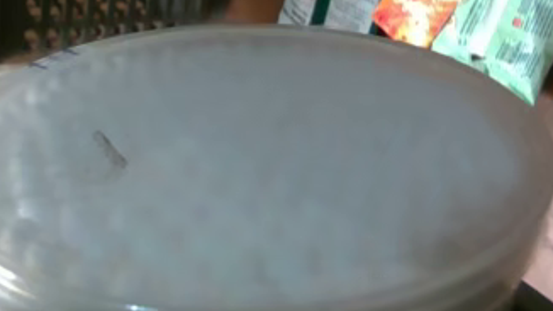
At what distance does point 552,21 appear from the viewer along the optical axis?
33.7 cm

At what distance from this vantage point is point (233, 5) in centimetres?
64.0

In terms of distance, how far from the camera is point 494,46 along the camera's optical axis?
36.3 cm

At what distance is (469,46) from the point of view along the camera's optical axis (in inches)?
14.78

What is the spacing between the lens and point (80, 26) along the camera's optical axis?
1.743ft

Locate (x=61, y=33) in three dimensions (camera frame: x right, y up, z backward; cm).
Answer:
(-21.2, 12.0, -52.0)

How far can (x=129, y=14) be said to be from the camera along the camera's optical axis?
56.0cm

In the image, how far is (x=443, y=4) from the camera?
1.261 feet

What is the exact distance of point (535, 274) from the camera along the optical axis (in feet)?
1.288

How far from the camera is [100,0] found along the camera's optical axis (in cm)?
52.8
